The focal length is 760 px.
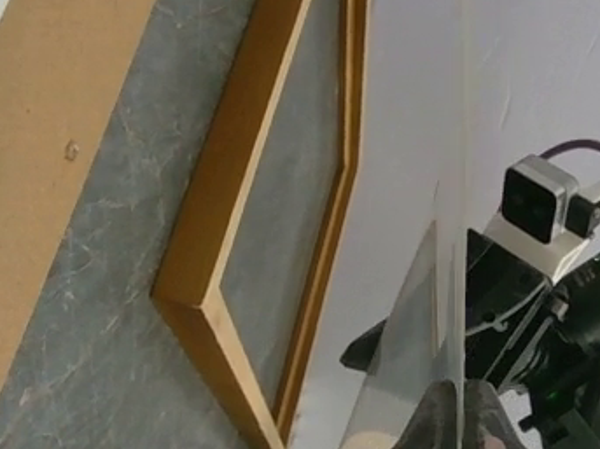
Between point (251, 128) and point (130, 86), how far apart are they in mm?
94

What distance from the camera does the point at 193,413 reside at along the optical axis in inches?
16.17

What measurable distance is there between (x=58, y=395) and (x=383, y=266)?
25.78 inches

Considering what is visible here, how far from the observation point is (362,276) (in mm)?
882

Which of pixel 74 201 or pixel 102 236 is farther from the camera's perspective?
pixel 102 236

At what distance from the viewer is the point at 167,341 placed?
34.0cm

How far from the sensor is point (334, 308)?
2.920 feet

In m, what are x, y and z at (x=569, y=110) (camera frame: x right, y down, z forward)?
(0.303, -0.131, 0.828)

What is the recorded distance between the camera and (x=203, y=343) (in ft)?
1.152

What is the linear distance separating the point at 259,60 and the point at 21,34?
0.184 metres

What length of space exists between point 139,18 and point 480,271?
0.288 meters

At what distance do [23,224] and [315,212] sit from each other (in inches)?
20.49

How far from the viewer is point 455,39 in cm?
84.0

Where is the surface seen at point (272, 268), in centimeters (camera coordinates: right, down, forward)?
(-1.7, 3.1, 54.8)

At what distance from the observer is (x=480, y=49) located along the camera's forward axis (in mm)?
838

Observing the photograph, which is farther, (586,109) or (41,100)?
(586,109)

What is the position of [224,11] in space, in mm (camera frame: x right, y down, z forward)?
(-28, -85, 328)

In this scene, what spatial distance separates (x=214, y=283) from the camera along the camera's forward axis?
0.316 meters

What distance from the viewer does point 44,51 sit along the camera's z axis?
7.45 inches

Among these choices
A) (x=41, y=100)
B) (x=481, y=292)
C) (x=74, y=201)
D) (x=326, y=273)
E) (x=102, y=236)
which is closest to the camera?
(x=41, y=100)

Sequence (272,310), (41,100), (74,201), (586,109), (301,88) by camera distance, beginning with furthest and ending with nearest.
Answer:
1. (586,109)
2. (272,310)
3. (301,88)
4. (74,201)
5. (41,100)

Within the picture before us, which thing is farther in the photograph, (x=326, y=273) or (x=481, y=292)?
(x=326, y=273)

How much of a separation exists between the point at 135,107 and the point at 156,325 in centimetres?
10.0
